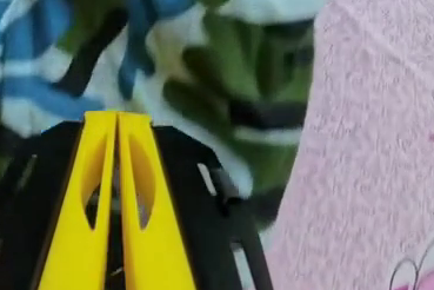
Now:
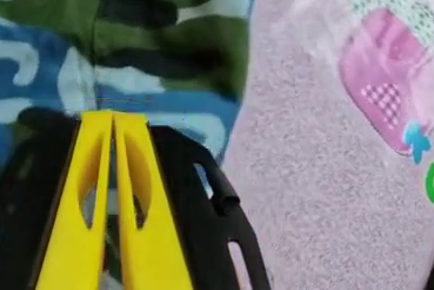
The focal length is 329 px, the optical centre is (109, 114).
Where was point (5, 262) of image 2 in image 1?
on the gripper
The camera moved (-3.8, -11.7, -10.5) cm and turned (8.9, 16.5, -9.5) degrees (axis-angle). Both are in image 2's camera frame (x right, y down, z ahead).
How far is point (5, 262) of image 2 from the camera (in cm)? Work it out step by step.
Match in image 1: it moves with the camera, so can't triangulate
Depth ≈ 6.6 cm
